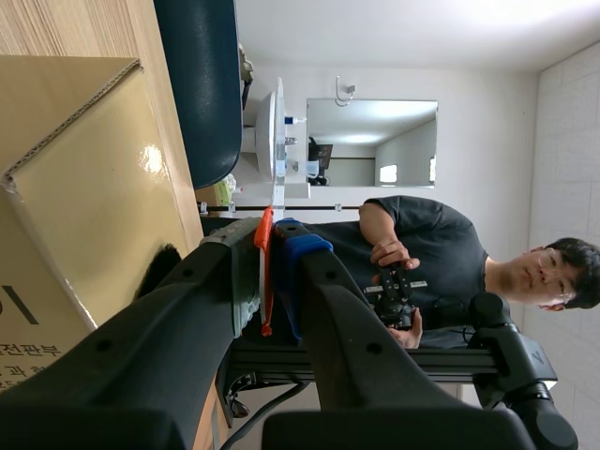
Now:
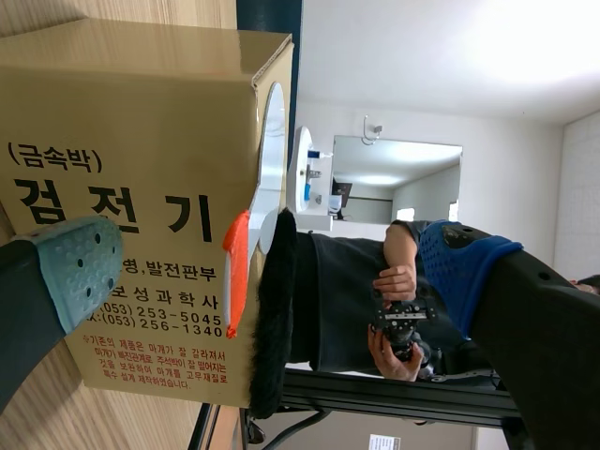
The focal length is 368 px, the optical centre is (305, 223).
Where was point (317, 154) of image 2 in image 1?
[290, 120]
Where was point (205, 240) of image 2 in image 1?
[32, 323]
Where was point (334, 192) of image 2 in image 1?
[311, 157]
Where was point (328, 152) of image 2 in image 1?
[302, 117]
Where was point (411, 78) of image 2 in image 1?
[380, 33]
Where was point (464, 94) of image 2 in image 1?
[436, 46]
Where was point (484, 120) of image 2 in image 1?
[458, 72]
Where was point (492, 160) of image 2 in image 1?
[468, 114]
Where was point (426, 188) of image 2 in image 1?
[404, 146]
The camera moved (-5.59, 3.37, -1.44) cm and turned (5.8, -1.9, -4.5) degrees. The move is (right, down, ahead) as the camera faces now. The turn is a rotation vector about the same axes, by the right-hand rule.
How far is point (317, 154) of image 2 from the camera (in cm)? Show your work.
Same point in image 1: (290, 120)
Lens distortion: small
Corrected for the turn = (290, 120) rotated by (-5.8, 1.9, 4.5) degrees = (309, 159)
Shift in x = 309 - 317 = -8 px, too small to triangulate
Depth by eye ~ 269.4 cm
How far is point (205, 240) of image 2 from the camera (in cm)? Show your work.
Same point in image 1: (32, 323)
Lens distortion: small
Corrected for the turn = (32, 323) rotated by (-5.8, 1.9, 4.5) degrees = (34, 339)
Shift in x = 34 - 205 = -171 px
Pixels from centre = 34 - 305 = -271 px
Depth = (focal length * move right - pixels from centre * move ahead) / shift = (368 * (-5.59) - (-271) * (-1.44)) / (-171) = (-2057.12 - 390.24) / (-171) = -2447.36 / (-171) = 14.3 cm
